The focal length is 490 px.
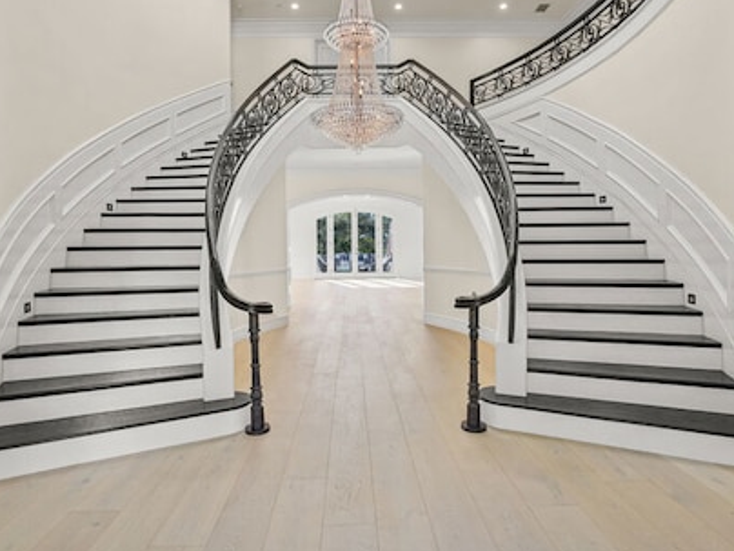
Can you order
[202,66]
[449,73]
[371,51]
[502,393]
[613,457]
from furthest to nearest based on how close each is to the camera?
[449,73] > [202,66] > [371,51] > [502,393] > [613,457]

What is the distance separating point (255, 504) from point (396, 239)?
1518 cm

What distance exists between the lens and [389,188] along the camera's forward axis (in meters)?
14.0

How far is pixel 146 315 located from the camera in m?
3.86

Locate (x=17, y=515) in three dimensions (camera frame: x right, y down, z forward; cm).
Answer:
(-170, 116, 240)

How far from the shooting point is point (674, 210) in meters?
4.12

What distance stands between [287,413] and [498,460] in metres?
1.60

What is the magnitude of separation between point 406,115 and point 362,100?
37.9 inches

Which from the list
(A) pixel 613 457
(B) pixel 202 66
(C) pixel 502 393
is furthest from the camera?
(B) pixel 202 66

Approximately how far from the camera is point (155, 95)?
233 inches

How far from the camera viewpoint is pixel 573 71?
5592 mm

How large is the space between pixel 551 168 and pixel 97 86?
5327mm

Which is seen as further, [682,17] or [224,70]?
[224,70]

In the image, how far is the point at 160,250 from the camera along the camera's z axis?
4.65 m

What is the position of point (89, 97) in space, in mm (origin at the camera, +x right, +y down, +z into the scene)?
(-2713, -1748, 4652)

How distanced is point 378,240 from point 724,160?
47.0ft

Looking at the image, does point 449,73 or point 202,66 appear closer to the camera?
point 202,66

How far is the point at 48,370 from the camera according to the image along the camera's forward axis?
3413 millimetres

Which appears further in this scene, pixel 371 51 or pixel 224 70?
pixel 224 70

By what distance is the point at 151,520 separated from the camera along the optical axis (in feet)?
7.74

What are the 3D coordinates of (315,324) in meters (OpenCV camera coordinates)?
(-0.83, 0.77, 7.83)

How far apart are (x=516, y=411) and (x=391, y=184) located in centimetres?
1118

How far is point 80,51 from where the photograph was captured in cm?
448
